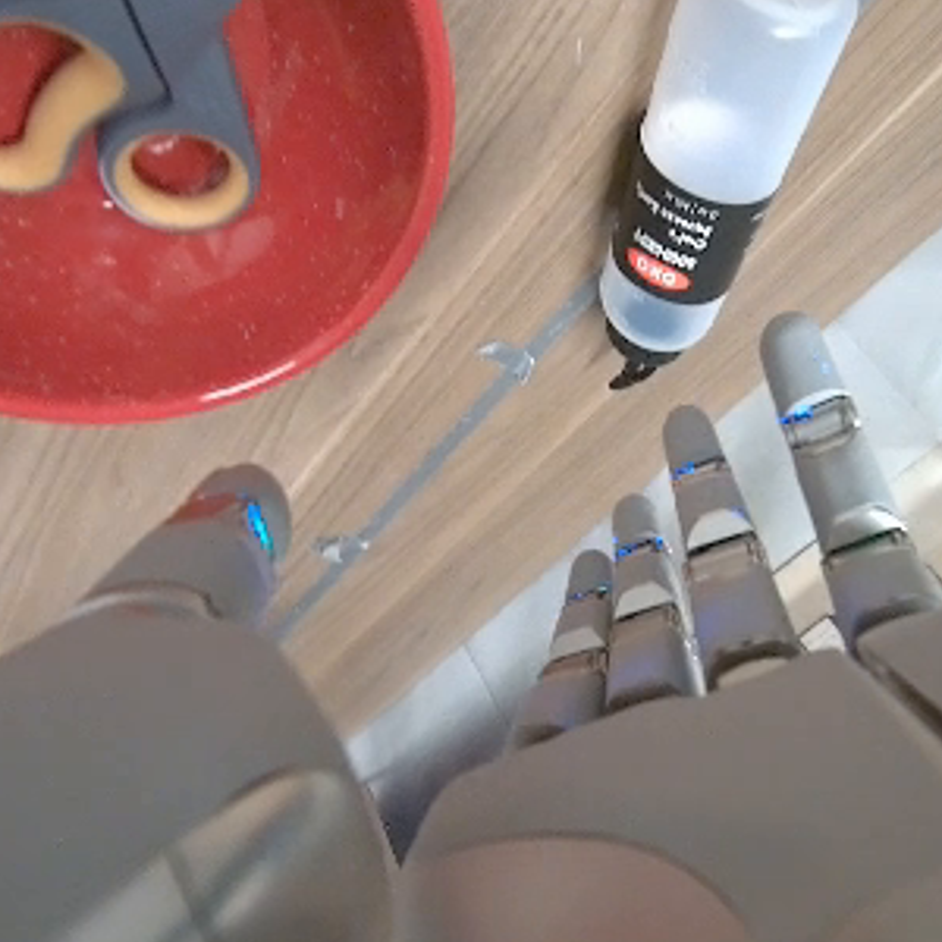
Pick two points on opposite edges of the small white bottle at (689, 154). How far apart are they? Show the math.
Actual span ≈ 5.6 cm
Edges: (639, 134), (776, 189)
Apparent span = √((776 - 639)² + (189 - 134)²) = 148 px
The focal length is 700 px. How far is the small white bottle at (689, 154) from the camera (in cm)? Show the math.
Depth = focal length · actual span / apparent span = 700 · 5.6 / 148 = 26.5 cm
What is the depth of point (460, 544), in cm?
55.6
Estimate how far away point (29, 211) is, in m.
0.187
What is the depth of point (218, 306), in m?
0.215
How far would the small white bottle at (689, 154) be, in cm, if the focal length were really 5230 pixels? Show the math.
Depth = focal length · actual span / apparent span = 5230 · 5.6 / 148 = 197.9 cm
